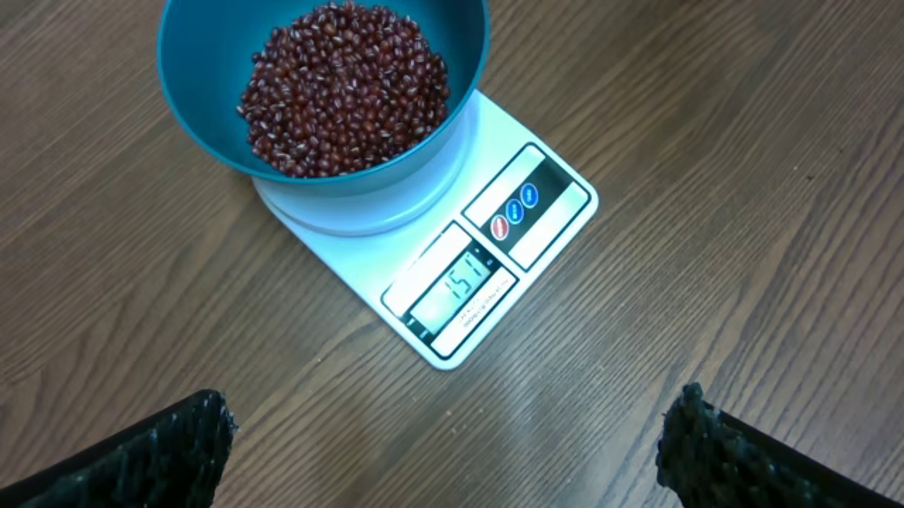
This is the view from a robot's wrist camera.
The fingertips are 0.192 m off the table.
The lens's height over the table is 0.293 m.
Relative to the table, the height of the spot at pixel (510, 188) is 0.021 m.
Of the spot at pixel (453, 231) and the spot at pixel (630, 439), the spot at pixel (453, 231) is higher.
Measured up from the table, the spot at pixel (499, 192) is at 0.021 m.
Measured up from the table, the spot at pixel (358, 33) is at 0.053 m.
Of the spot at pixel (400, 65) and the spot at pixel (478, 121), the spot at pixel (478, 121) is lower.
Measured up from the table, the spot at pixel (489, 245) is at 0.018 m.
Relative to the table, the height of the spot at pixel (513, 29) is 0.000 m.
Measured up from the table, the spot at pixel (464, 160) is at 0.026 m.
